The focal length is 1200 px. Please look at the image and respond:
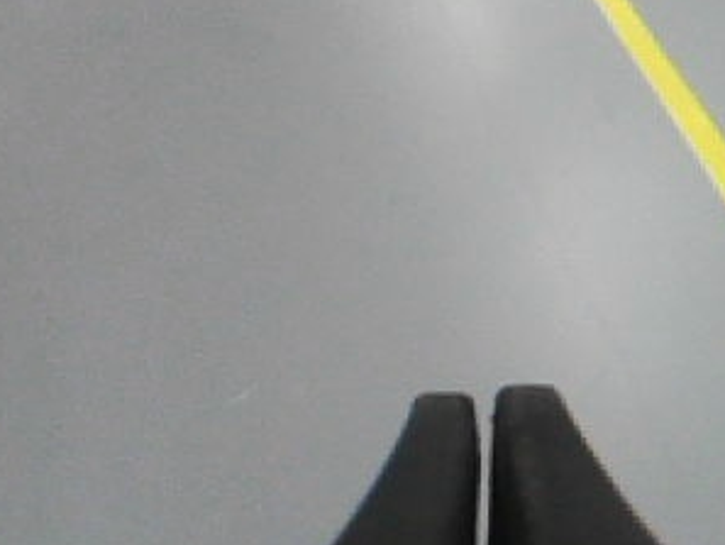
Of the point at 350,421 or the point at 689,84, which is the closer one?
the point at 350,421

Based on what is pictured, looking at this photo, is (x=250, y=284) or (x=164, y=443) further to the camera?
(x=250, y=284)

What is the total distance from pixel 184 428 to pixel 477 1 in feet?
3.231

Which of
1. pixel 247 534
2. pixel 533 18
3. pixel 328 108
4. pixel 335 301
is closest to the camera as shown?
pixel 247 534

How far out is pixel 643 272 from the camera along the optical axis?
1.534 metres

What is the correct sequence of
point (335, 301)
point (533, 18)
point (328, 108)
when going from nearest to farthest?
1. point (335, 301)
2. point (328, 108)
3. point (533, 18)

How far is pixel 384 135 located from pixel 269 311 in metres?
0.379

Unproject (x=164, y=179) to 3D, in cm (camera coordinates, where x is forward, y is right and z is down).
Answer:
(169.6, -27.1, -12.9)

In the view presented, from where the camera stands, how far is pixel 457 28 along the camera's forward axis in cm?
196.9

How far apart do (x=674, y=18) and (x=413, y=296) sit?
804 mm

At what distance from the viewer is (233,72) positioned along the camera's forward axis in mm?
1880

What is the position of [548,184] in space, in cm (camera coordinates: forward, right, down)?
(166.8, 25.8, -12.2)

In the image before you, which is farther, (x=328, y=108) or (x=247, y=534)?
(x=328, y=108)

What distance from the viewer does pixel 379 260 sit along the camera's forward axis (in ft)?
5.129

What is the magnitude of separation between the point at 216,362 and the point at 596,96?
747 mm

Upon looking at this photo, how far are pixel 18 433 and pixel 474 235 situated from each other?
600mm

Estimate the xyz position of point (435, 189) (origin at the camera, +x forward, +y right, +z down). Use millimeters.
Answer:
(1664, 100, -114)

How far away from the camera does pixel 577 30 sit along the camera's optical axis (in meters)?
1.959

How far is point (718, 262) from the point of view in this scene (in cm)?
154.6

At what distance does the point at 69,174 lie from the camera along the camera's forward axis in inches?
67.12

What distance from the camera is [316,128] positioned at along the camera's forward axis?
1.775 m

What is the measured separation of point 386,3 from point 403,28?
79 millimetres

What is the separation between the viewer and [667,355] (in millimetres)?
1429
